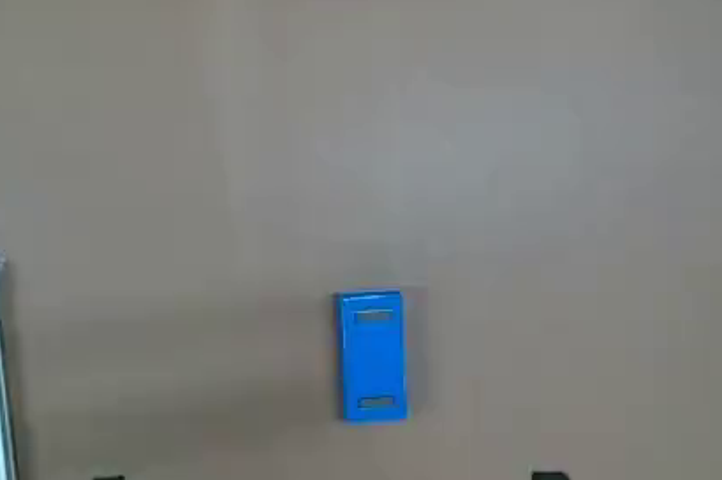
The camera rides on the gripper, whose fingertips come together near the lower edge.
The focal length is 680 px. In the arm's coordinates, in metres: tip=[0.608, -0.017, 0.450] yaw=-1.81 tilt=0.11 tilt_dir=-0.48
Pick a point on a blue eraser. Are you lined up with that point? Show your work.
Blue eraser: at (368, 315)
Going straight down, the gripper lands at: (353, 301)
Offset right in the image ~ 0.012 m
Offset up in the image ~ -0.012 m
Image right, in the arm's axes = (cos(yaw), sin(yaw)) = (cos(-1.81), sin(-1.81)) = (-0.237, -0.972)
Image up, in the arm's axes = (-sin(yaw), cos(yaw)) = (0.972, -0.237)
Move = offset right * image right + offset up * image up = 0.012 * (-0.237, -0.972) + (-0.012) * (0.972, -0.237) = (-0.015, -0.009) m
New position = tip + move = (0.608, -0.017) + (-0.015, -0.009) = (0.593, -0.026) m
Length of the move = sqrt((-0.015)**2 + (-0.009)**2) = 0.017 m
Lined up (within 0.02 m)? 0.017 < 0.02, so yes
